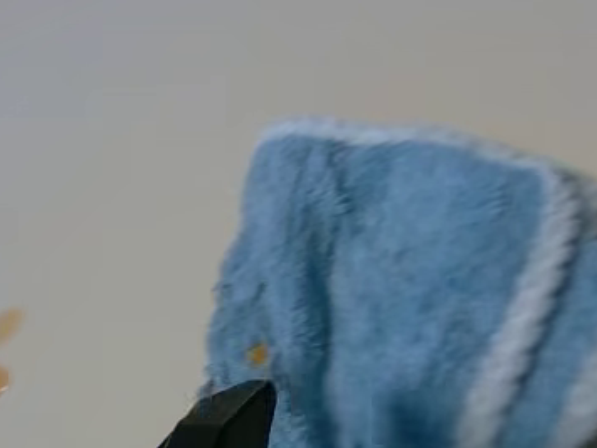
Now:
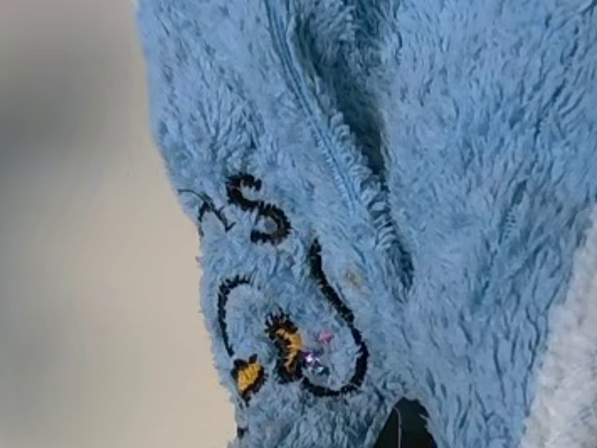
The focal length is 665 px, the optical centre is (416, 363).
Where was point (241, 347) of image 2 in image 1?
out of view
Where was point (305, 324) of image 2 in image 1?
out of view
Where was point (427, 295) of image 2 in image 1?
moved
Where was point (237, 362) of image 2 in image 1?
out of view
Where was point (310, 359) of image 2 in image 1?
out of view
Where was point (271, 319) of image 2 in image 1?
out of view
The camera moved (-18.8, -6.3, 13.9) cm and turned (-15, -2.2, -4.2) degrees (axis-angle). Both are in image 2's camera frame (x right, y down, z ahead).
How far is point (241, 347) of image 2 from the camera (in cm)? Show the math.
In image 1: out of view, so can't triangulate
Depth by eye ≈ 12.8 cm
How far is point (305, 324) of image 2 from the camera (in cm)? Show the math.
In image 1: out of view, so can't triangulate
Depth by eye ≈ 12.2 cm
